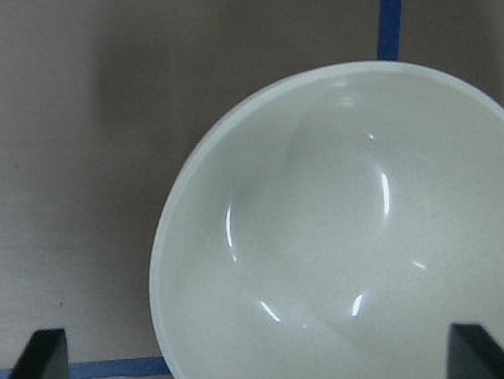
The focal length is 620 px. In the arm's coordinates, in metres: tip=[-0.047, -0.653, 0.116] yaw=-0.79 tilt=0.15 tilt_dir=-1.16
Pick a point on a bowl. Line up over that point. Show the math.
Bowl: pixel (364, 208)
Going straight down, the gripper lands at: (198, 201)
Offset right in the picture ≈ 0.078 m
Offset up in the picture ≈ -0.007 m
Picture right, in the arm's axes = (cos(yaw), sin(yaw)) = (cos(-0.79), sin(-0.79)) = (0.704, -0.710)
Picture up, in the arm's axes = (-sin(yaw), cos(yaw)) = (0.710, 0.704)
Move = offset right × picture right + offset up × picture up = 0.078 × (0.704, -0.710) + (-0.007) × (0.710, 0.704) = (0.050, -0.060) m
New position = tip + move = (-0.047, -0.653) + (0.050, -0.060) = (0.003, -0.713) m
Distance to move = √(0.050² + (-0.060)²) = 0.078 m
Lined up before moving (within 0.02 m)? 0.078 ≥ 0.02, so no
